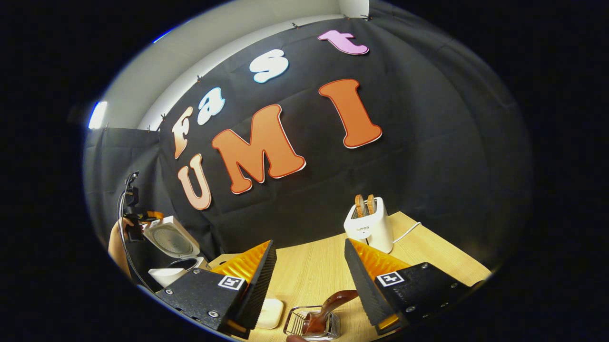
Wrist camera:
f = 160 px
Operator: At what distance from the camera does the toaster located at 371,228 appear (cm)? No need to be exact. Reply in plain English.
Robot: About 35 cm from the camera.
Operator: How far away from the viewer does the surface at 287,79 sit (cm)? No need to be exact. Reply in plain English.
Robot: That's 50 cm.
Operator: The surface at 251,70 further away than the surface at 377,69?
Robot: Yep.
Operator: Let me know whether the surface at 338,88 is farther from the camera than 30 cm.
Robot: Yep.
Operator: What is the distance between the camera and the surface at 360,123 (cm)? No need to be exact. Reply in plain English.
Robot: The depth is 50 cm.
